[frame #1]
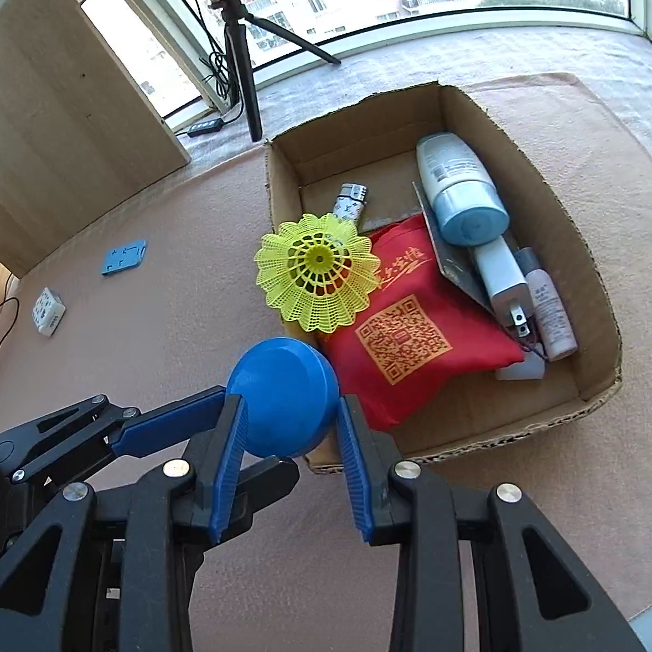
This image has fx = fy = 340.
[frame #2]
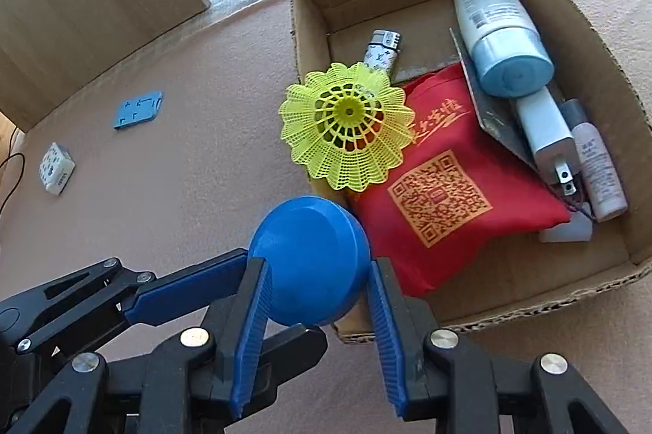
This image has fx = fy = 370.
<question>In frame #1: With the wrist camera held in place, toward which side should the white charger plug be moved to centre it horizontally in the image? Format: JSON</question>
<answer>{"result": "left"}</answer>
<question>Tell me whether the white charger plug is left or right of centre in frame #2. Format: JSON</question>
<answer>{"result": "right"}</answer>
